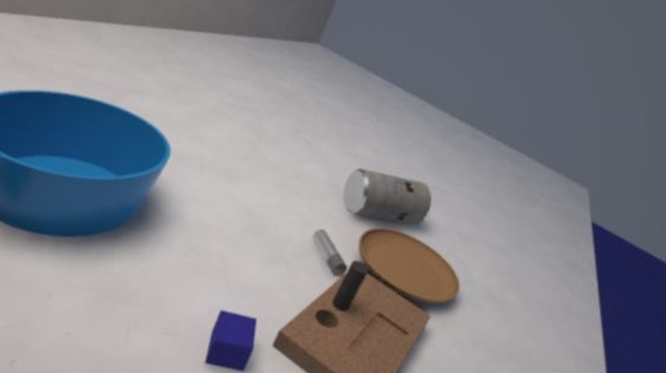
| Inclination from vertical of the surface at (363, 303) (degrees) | 90 |
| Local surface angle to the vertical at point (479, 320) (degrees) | 90 |
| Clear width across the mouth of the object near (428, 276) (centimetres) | 13.6 |
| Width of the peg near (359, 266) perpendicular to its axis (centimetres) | 1.8 |
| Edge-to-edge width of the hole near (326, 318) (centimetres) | 2.3 |
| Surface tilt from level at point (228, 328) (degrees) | 0 |
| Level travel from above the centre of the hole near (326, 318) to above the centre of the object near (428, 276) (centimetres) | 19.0 |
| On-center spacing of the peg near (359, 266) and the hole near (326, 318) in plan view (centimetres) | 3.0 |
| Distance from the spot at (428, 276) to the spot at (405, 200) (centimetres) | 12.4 |
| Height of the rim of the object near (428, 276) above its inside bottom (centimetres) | 1.4 |
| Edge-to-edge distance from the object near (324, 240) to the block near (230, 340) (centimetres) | 15.0 |
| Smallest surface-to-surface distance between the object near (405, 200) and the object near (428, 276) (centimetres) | 3.4 |
